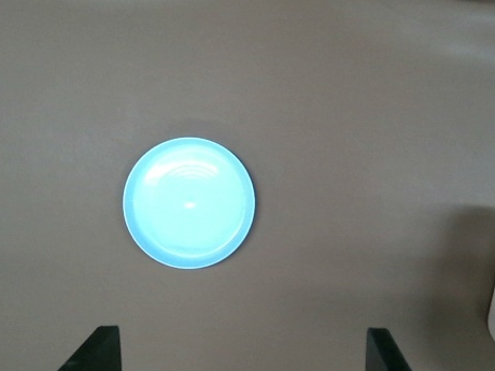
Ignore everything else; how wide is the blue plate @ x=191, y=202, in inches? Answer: approximately 7.4 in
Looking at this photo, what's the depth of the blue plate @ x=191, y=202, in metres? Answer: approximately 0.599 m
